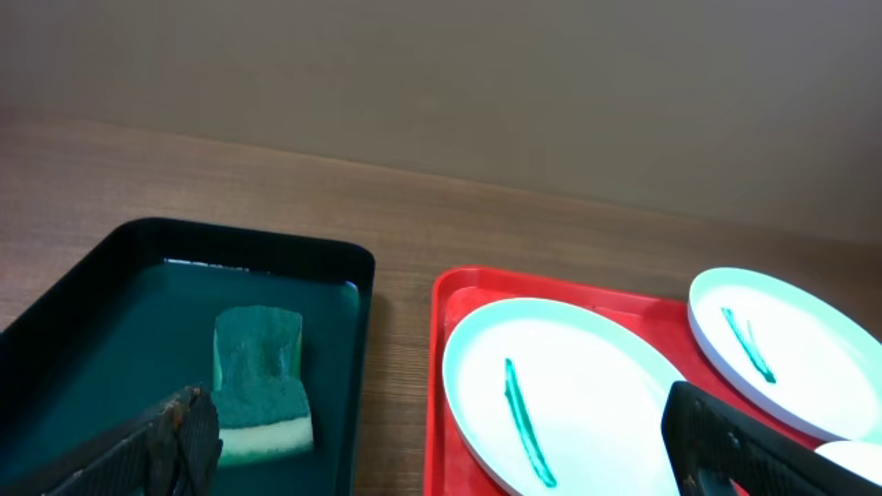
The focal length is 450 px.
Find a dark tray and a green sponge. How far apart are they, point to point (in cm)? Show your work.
Dark tray: at (105, 346), depth ≈ 27.3 cm
Green sponge: at (258, 397), depth ≈ 23.5 cm
Gap in the image plane ≈ 11.2 cm
Depth gap = 27.3 - 23.5 = 3.8 cm
Straight-line distance = √(gap in the image plane² + depth gap²) = √(11.2² + 3.8²) = 11.8 cm
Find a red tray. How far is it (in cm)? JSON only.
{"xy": [470, 287], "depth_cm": 40.3}
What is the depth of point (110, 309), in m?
0.298
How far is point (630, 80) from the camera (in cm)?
55.6
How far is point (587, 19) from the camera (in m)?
0.514
